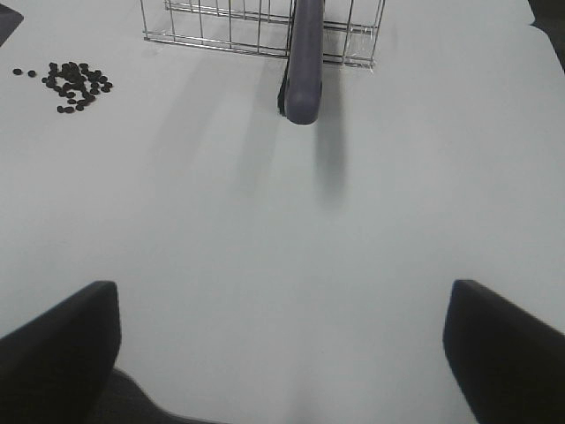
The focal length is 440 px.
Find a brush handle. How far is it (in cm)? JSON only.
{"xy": [305, 63], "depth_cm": 33.9}
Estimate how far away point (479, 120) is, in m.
0.512
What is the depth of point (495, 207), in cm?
43.4
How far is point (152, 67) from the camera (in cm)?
54.0
